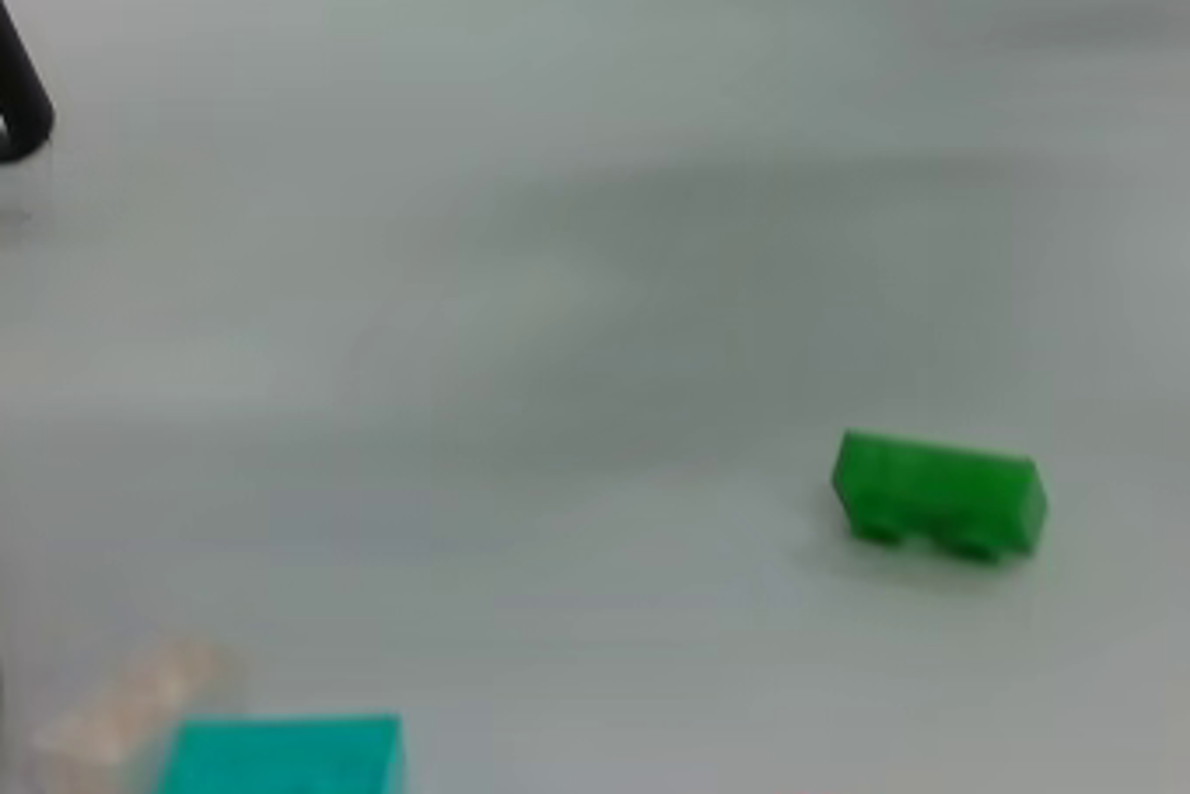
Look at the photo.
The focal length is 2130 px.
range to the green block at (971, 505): 13 inches
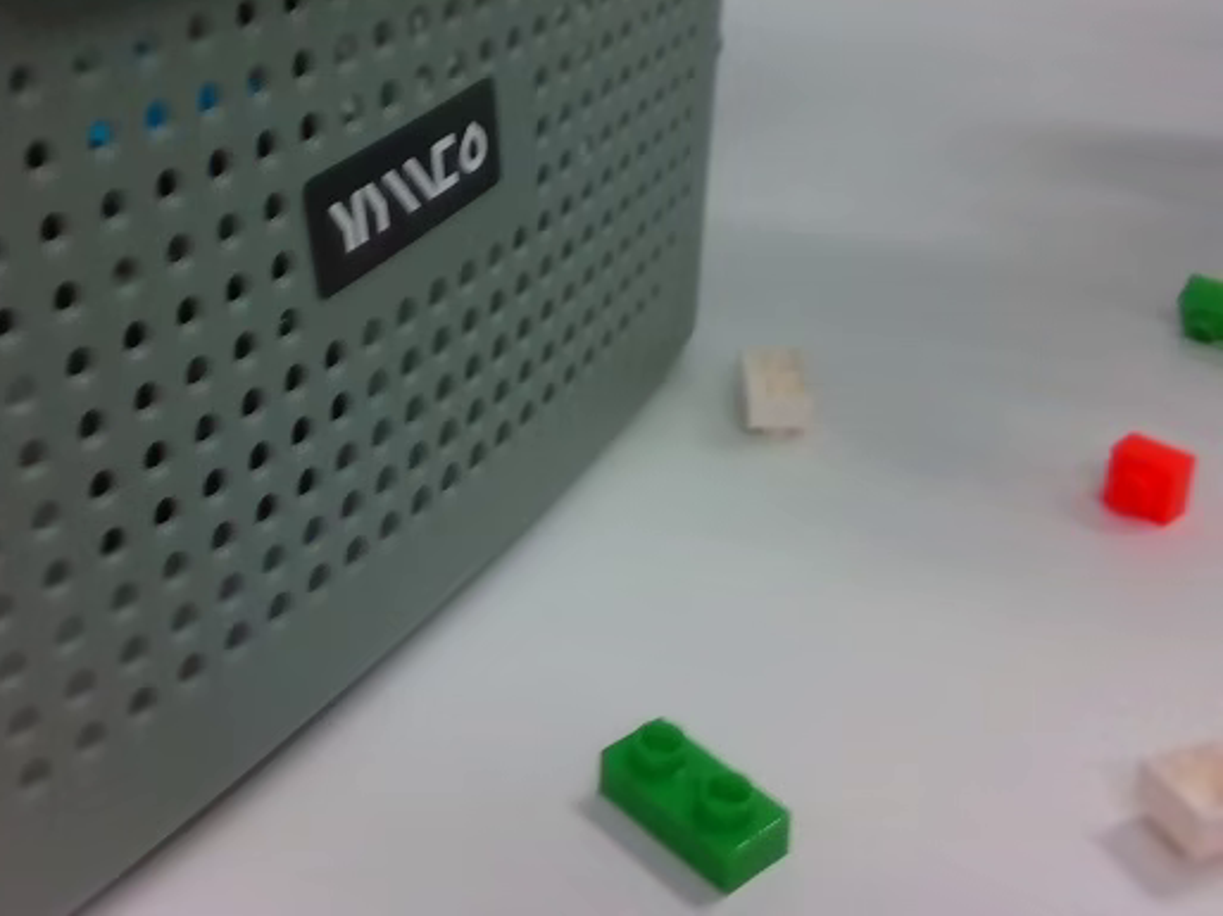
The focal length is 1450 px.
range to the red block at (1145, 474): 13 inches
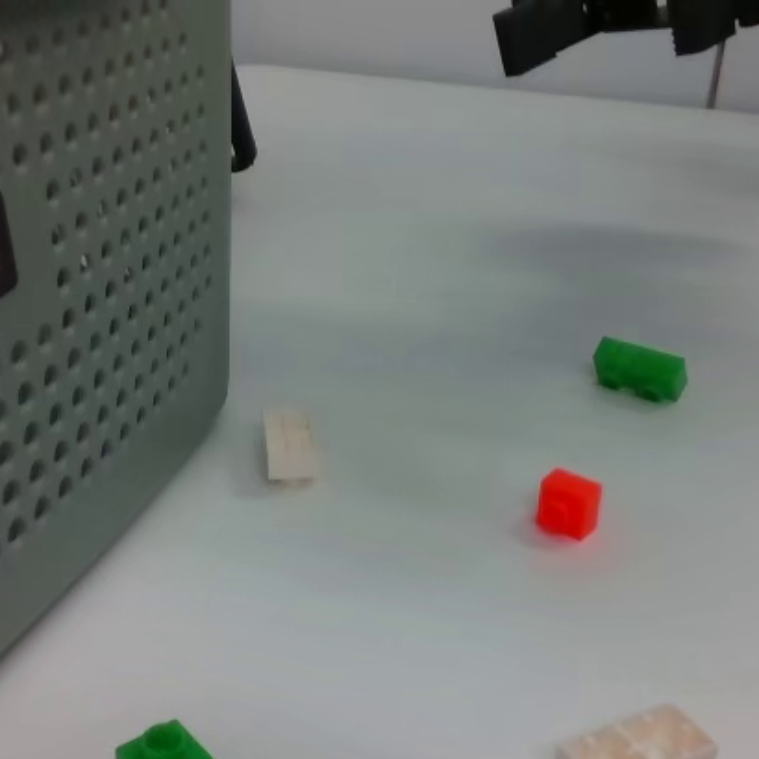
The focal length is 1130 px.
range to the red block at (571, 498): 13 inches
